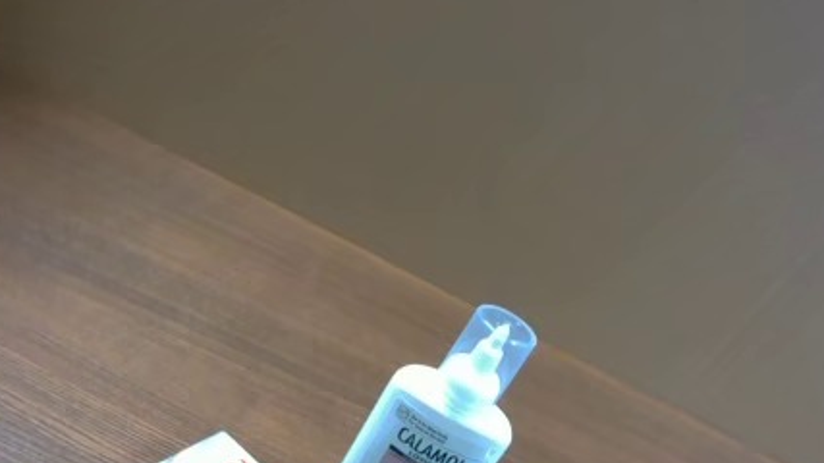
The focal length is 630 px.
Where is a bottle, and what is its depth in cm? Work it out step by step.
Location: (433, 440)
Endpoints: (384, 393), (496, 461)
Apparent span = sqrt((496 - 384)**2 + (461 - 393)**2) = 131 px
Physical span ~ 6.1 cm
Distance from the camera = focal length * physical span / apparent span = 630 * 6.1 / 131 = 29.3 cm
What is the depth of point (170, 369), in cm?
36.7
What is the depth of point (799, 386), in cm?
59.8
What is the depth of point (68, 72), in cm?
62.2
